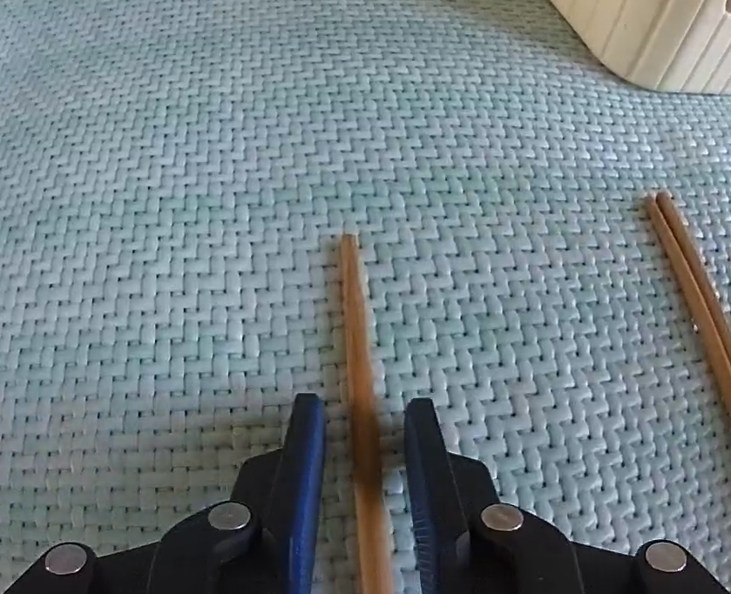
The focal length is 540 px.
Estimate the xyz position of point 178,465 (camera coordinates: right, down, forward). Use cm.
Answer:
(-4.6, 4.1, 12.2)

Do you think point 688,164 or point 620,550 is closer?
point 620,550

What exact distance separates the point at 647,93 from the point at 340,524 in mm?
212

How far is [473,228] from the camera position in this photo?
160 mm

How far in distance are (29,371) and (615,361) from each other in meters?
0.17

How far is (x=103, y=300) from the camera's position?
0.14m

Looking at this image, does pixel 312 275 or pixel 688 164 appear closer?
pixel 312 275

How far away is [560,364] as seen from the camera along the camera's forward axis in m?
0.14

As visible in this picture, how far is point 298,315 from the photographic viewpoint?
0.14 metres

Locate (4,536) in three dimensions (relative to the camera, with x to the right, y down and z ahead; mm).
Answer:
(-93, 63, 106)

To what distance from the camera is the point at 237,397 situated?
13.1 cm

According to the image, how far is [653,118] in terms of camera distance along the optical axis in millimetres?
195

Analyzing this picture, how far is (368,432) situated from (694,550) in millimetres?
98

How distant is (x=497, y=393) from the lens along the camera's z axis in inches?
5.38

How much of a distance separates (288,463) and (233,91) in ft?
0.46

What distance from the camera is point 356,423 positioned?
129 mm

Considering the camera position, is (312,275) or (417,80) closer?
(312,275)

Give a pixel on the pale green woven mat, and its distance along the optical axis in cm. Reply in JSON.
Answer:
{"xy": [102, 137], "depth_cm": 16.8}
